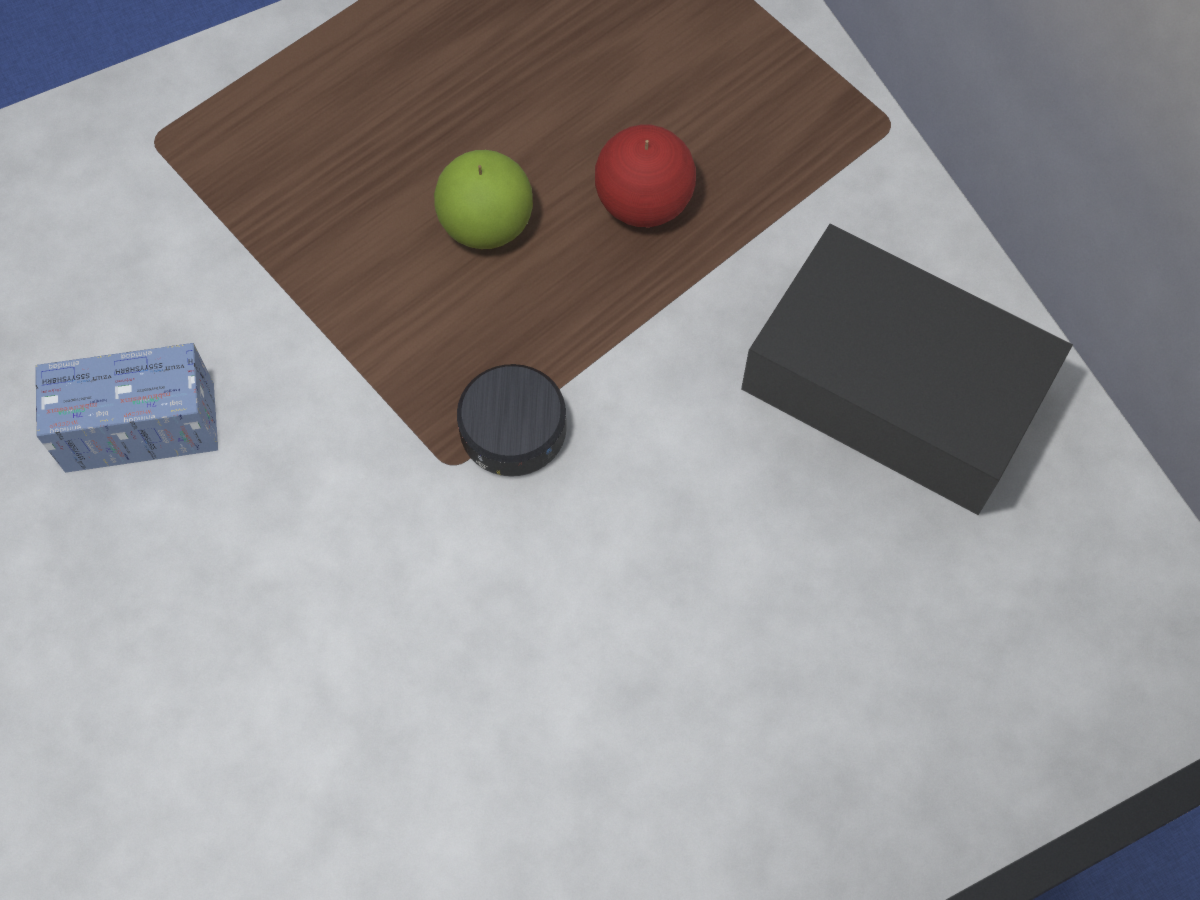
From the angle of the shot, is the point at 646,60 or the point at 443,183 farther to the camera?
the point at 646,60

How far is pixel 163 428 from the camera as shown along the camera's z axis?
1.171 metres

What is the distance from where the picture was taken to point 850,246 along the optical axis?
121.8 centimetres

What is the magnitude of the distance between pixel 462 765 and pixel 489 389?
0.289 meters

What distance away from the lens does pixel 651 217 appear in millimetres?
1261

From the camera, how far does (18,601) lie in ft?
3.834

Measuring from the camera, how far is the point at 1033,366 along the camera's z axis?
1175 millimetres

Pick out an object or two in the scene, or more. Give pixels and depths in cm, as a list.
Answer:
- box (126, 407): 115.8 cm

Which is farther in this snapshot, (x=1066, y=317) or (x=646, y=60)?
(x=1066, y=317)

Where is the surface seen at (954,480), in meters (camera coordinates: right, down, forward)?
(0.270, 0.023, 1.172)

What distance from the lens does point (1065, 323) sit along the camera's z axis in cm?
153.9

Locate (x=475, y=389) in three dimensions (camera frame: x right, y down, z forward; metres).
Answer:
(-0.097, -0.047, 1.203)

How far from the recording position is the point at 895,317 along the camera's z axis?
1192mm

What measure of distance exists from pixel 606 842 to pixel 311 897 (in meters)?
0.210

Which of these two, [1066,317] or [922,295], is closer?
[922,295]

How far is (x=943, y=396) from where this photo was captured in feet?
3.820

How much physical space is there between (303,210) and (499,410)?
272 millimetres

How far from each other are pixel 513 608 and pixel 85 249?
1.590 ft
